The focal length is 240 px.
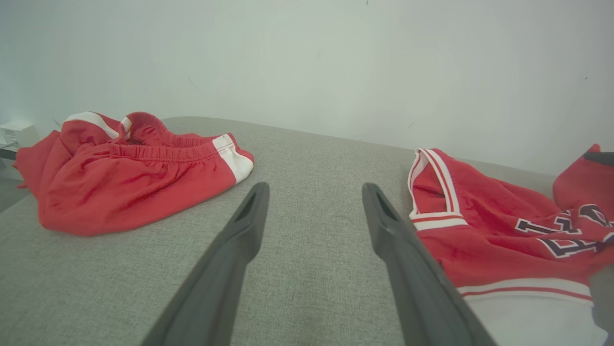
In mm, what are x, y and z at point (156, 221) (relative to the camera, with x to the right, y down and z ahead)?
(-149, 37, 226)

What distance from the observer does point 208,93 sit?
0.602 metres

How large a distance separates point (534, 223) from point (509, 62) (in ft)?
1.621

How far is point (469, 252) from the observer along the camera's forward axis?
195mm

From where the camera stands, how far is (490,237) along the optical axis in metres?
0.217

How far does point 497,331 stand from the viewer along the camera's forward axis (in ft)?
0.578

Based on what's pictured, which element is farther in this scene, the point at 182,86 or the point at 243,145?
the point at 182,86

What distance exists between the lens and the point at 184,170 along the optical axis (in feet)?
0.869

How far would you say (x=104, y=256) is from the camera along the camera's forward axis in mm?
192

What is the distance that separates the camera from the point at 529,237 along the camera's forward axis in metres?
0.212

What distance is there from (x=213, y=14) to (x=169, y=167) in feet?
1.483

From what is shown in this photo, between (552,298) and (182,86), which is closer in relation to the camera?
(552,298)

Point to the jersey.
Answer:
[485,230]

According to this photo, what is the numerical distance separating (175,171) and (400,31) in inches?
21.52

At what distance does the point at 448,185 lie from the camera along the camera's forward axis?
289 millimetres

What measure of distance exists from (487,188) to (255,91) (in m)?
0.533

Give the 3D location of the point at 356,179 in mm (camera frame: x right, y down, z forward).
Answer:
(68, -7, 319)

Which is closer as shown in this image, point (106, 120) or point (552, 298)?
point (552, 298)
